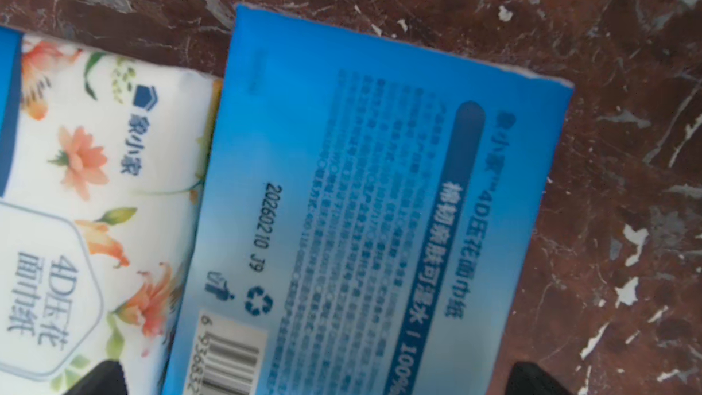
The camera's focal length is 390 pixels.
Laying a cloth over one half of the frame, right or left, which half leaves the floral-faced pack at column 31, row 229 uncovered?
right
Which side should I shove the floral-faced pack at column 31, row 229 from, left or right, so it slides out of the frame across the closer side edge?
right
